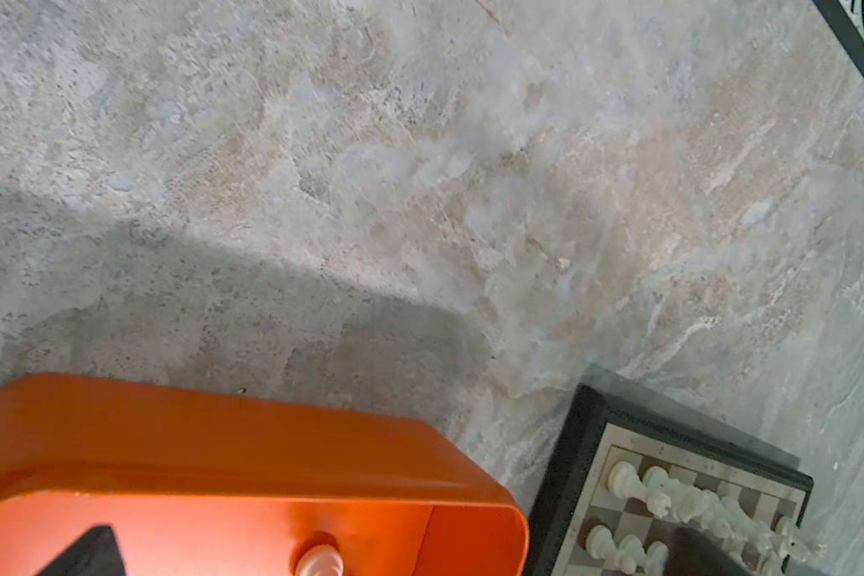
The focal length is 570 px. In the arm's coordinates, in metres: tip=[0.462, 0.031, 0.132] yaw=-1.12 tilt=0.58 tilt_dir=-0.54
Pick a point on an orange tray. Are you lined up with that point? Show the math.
Orange tray: pixel (221, 482)
Spot straight below the gripper: (216, 330)
Offset right in the picture ≈ -0.013 m
Offset up in the picture ≈ -0.020 m
Picture right, in the arm's axes = (cos(yaw), sin(yaw)) = (cos(-1.12), sin(-1.12)) = (0.436, -0.900)
Picture up, in the arm's axes = (-sin(yaw), cos(yaw)) = (0.900, 0.436)
Move = offset right × picture right + offset up × picture up = -0.013 × (0.436, -0.900) + (-0.020) × (0.900, 0.436) = (-0.024, 0.003) m
Target = tip + move = (0.462, 0.031) + (-0.024, 0.003) = (0.438, 0.034) m
Length of the move = √((-0.024)² + 0.003²) = 0.024 m
Lined up (within 0.02 m)? 0.024 ≥ 0.02, so no
